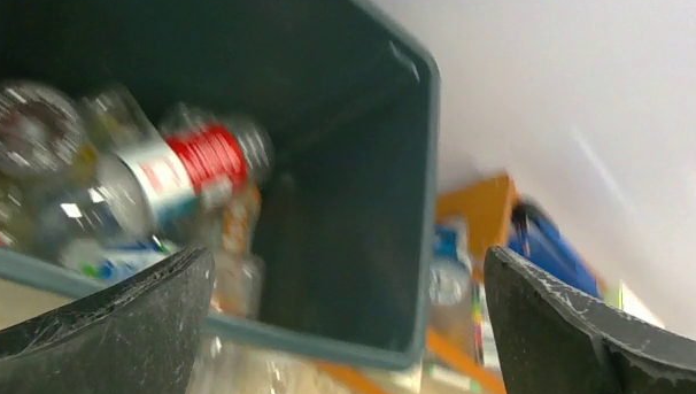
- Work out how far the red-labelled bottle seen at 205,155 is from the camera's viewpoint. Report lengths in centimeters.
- Roughly 38.7 cm.
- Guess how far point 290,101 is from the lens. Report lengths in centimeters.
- Roughly 48.9 cm.
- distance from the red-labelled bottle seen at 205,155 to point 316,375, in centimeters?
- Roughly 38.4 cm.
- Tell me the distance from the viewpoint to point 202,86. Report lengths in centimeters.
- Roughly 48.2 cm.
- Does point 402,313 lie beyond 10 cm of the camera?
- Yes.
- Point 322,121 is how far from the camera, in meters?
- Roughly 0.497 m.
